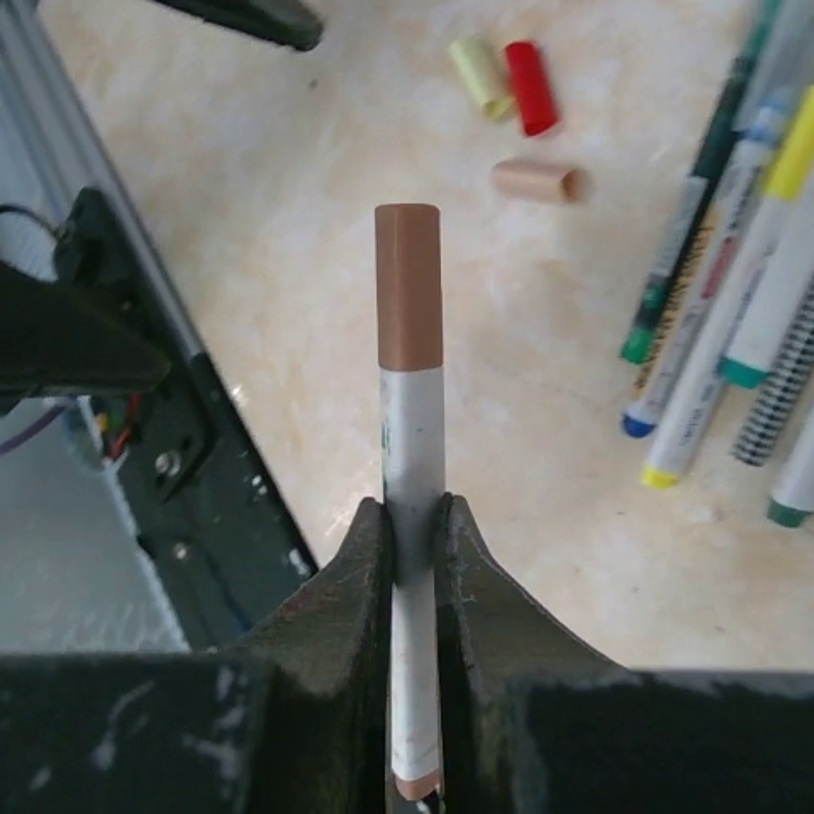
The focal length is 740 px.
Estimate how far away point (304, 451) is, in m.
0.349
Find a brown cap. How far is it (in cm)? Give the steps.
Pixel: (407, 221)
Endpoints: (407, 204), (410, 370)
Span in pixels = √((410 - 407)² + (370 - 204)²) = 166 px
Real span ≈ 3.0 cm
Depth = focal length × real span / span in pixels = 740 × 3.0 / 166 = 13.4 cm
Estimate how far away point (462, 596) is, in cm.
9.3
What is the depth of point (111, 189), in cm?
44.5
